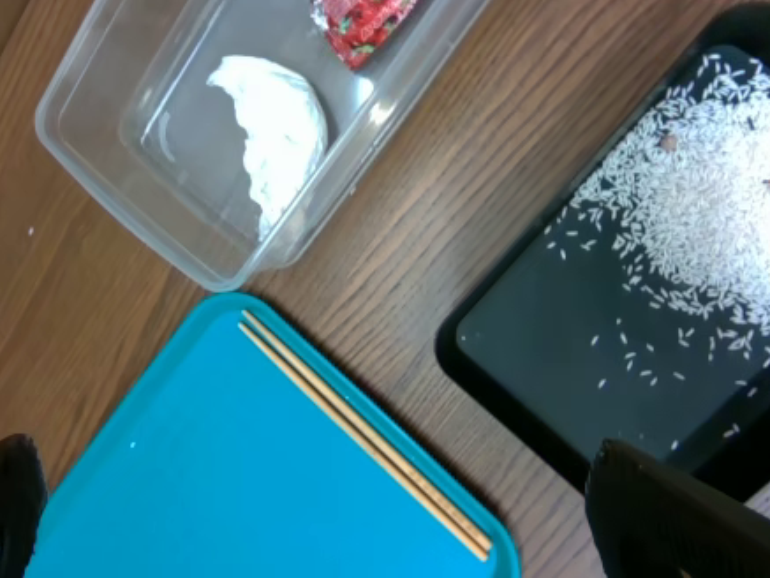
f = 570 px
What translation, sideways and vertical only, points the jaws at the teal tray at pixel (221,487)? (Unit: meters) left: 0.075 m and down: 0.285 m
What translation, sideways and vertical only, points the jaws at the red wrapper at pixel (365,2)? (Unit: meters) right: 0.033 m and up: 0.069 m
I need the approach-axis distance from the fingertips to the red wrapper at pixel (365,2). (Unit: meters) 0.344 m
